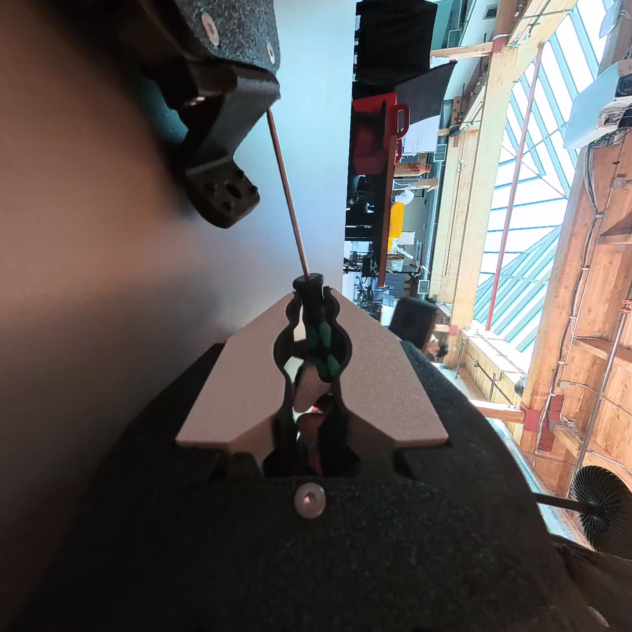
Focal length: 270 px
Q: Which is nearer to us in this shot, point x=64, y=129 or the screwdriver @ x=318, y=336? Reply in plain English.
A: In the depth comparison of point x=64, y=129 and the screwdriver @ x=318, y=336, the closer one is point x=64, y=129.
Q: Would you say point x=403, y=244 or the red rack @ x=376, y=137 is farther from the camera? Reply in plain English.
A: Out of point x=403, y=244 and the red rack @ x=376, y=137, the one further from the camera is point x=403, y=244.
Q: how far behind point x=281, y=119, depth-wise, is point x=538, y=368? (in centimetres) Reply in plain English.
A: The depth offset of point x=538, y=368 relative to point x=281, y=119 is 345.8 centimeters.
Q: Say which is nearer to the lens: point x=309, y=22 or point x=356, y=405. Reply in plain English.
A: Of point x=309, y=22 and point x=356, y=405, the shallower in depth is point x=356, y=405.
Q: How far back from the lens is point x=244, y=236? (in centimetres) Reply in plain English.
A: The camera sees point x=244, y=236 at a depth of 14.6 centimeters.
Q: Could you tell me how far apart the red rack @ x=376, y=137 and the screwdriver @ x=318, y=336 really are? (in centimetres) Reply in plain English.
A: In the real scene, the red rack @ x=376, y=137 and the screwdriver @ x=318, y=336 are separated by 174.9 centimeters, point to point.
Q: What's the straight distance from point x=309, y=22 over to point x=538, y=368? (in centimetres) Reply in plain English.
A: The distance from point x=309, y=22 to point x=538, y=368 is 468.4 centimeters.
